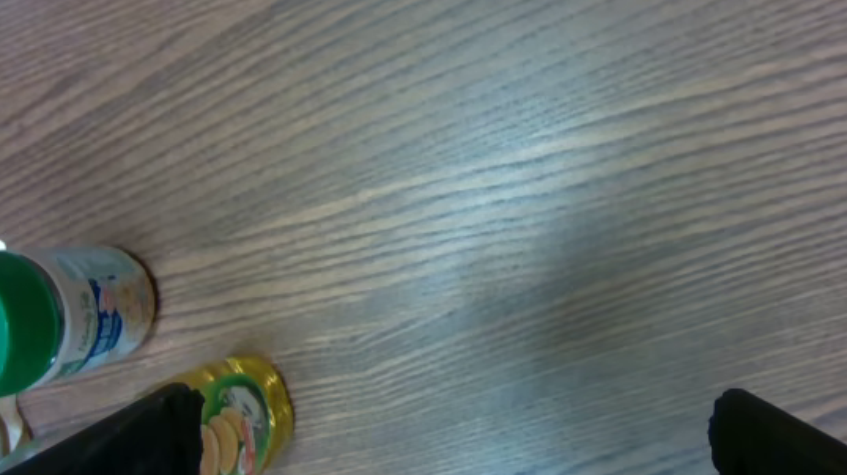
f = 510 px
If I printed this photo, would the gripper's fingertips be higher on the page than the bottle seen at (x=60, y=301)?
No.
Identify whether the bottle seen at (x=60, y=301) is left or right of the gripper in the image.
In the photo, the bottle seen at (x=60, y=301) is found to the left of the gripper.
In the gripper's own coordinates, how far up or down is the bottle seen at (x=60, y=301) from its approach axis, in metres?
The up/down move of the end effector in its own frame that lines it up with the bottle seen at (x=60, y=301) is 0.055 meters down.
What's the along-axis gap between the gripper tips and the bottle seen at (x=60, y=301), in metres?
The bottle seen at (x=60, y=301) lies ahead of the gripper tips, along the gripper axis, by 0.121 meters.
